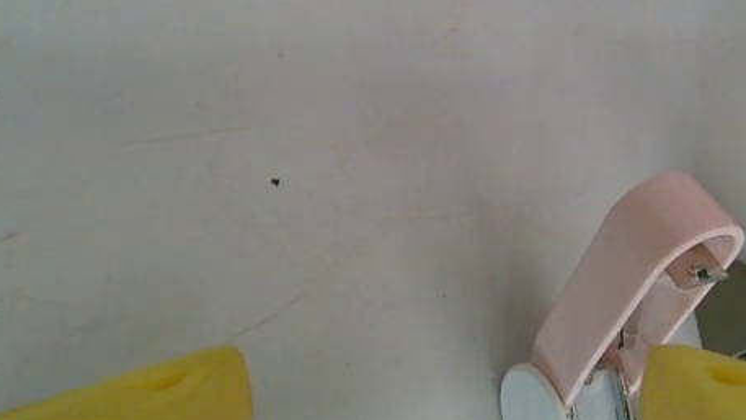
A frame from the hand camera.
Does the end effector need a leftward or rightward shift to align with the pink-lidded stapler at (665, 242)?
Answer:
right
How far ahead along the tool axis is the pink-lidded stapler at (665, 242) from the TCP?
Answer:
about 2.4 cm
